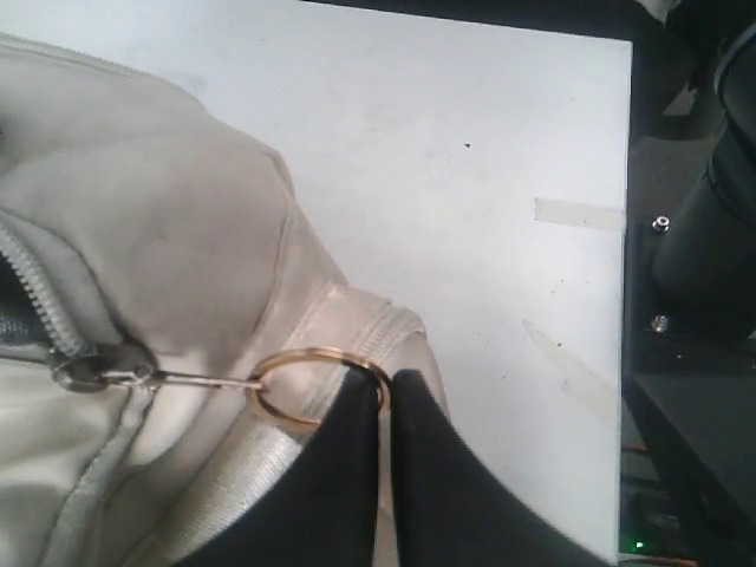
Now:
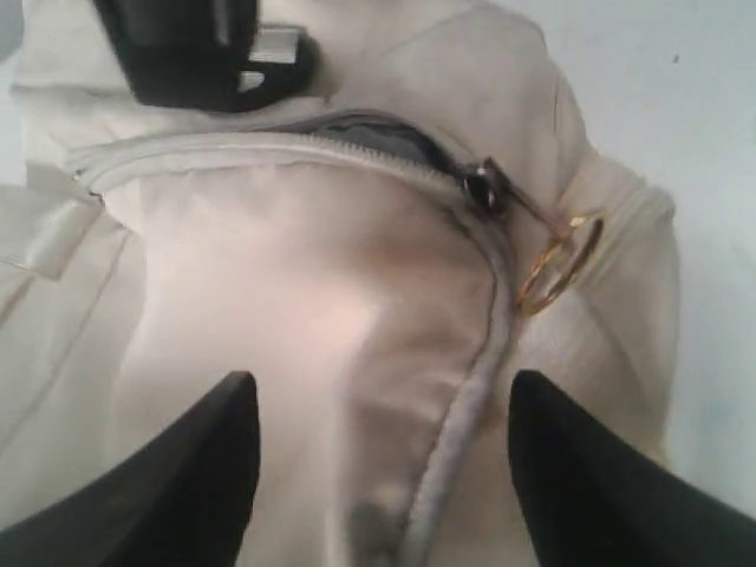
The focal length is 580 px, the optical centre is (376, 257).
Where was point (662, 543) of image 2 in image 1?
on the gripper
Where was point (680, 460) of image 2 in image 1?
hidden
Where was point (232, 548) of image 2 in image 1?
on the gripper
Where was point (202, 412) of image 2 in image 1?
on the gripper
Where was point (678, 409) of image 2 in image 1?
hidden
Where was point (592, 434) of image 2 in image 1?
on the gripper
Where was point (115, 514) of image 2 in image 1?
on the gripper
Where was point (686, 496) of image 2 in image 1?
on the gripper
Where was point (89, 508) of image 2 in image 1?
on the gripper
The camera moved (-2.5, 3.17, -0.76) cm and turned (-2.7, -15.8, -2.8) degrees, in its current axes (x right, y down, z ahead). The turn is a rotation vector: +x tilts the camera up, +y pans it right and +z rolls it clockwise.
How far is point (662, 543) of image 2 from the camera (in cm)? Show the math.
In image 1: it moves with the camera, so can't triangulate
Estimated depth ≈ 6.3 cm
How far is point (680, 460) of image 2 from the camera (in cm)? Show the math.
In image 1: hidden, so can't triangulate
Estimated depth ≈ 25.6 cm
